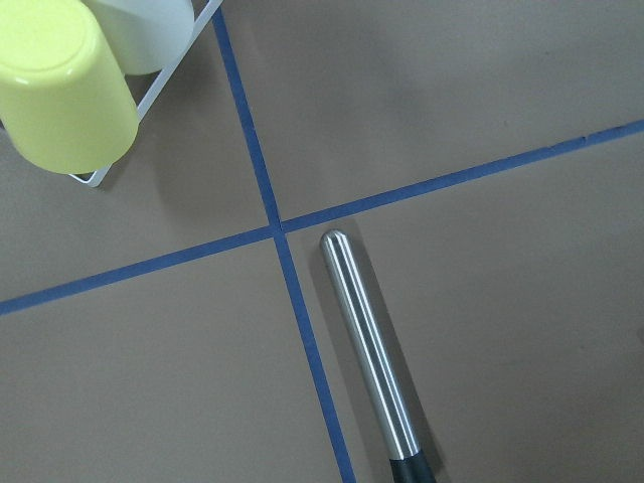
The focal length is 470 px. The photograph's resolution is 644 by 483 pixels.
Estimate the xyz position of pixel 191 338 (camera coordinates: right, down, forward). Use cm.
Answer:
(-10.1, 7.3, 36.2)

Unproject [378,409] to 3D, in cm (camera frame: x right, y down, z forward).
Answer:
(4.2, 12.2, 34.7)

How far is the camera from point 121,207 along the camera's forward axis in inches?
14.56

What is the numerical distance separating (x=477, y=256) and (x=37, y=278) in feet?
1.14

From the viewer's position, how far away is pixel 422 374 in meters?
0.37

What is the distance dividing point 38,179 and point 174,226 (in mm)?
114

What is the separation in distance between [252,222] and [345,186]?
8.1 cm

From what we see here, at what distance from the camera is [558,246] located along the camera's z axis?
1.245ft

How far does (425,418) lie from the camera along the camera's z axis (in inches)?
14.27

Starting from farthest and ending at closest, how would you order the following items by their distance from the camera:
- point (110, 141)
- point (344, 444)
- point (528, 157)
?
point (528, 157), point (344, 444), point (110, 141)

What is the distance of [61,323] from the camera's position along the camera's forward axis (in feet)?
1.18

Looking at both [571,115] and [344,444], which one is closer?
[344,444]

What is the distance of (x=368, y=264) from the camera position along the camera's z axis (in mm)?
372

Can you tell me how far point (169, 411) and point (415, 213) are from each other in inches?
9.65

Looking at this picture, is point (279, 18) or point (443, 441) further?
point (279, 18)

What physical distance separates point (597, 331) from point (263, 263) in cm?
27.2

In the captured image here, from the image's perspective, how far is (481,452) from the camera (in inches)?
14.22

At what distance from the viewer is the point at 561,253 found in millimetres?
379

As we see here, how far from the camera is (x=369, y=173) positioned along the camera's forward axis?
0.38 m

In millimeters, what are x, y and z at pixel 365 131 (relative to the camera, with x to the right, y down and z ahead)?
(35, -92, 383)

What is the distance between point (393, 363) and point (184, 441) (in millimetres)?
170

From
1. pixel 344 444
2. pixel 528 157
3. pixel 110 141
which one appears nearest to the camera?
pixel 110 141
